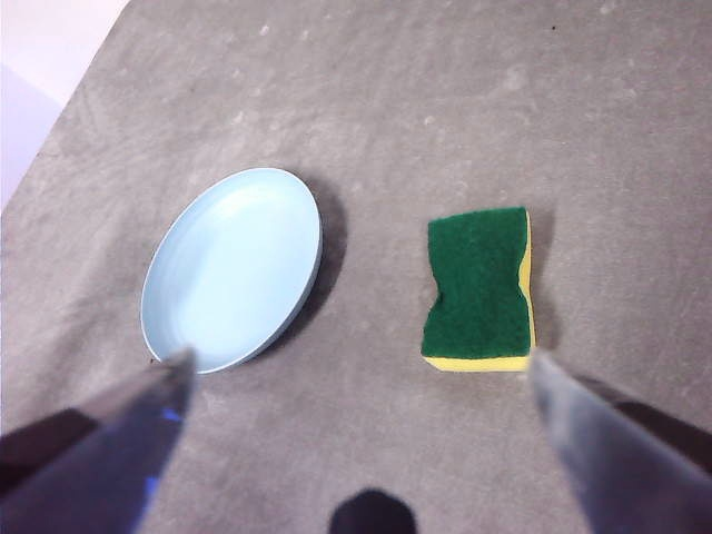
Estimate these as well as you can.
the sponge length estimate (centimetres):
10
the sponge - width (centimetres):
6
3D distance between the plate at pixel (234, 267) and the sponge at pixel (478, 328) (centimetres):
26
